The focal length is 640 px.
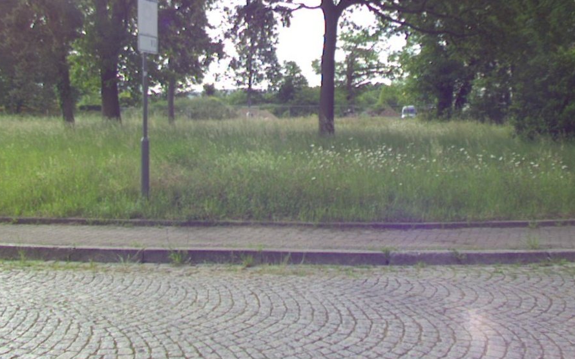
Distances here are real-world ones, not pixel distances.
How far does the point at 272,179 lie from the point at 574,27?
398 inches

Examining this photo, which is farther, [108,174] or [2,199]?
[108,174]

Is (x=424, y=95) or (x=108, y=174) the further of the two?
(x=424, y=95)

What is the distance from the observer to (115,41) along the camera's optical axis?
3477cm

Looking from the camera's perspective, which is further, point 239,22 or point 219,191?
point 239,22

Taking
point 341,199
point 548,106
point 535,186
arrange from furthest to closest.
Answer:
point 548,106
point 535,186
point 341,199

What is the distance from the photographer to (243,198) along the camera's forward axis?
871 centimetres

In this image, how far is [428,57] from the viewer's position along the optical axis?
47.0 metres

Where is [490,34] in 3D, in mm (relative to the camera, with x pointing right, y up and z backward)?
(7261, 5069, -23254)

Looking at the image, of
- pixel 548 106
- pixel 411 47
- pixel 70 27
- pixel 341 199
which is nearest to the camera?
pixel 341 199

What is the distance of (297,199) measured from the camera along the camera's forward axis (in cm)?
878

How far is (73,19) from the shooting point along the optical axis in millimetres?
30941

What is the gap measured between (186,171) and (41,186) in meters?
2.15

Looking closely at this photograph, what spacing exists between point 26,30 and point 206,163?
2300 centimetres

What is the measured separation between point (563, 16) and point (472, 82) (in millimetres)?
34106

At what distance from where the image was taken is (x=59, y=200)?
894cm

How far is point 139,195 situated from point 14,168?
4285 millimetres

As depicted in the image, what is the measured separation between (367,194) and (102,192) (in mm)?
3746

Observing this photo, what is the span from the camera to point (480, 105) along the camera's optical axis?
143ft

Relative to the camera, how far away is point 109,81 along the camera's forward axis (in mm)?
38633

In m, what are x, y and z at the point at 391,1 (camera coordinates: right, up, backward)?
(4.10, 6.84, -25.19)

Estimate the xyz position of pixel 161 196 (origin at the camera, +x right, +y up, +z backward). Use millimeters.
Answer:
(-1734, -226, -8806)

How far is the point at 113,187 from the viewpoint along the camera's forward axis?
910 centimetres
